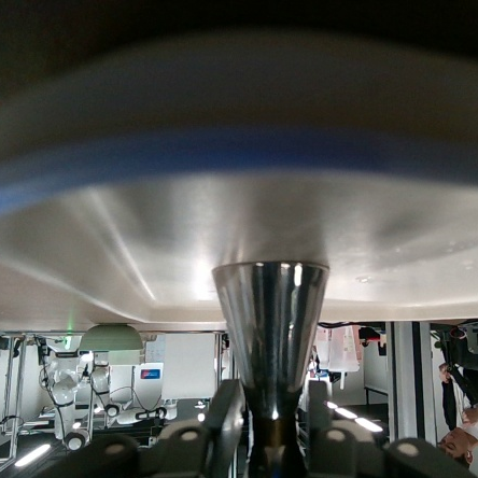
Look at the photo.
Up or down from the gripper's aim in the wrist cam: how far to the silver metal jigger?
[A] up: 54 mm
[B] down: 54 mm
[A] up: 54 mm
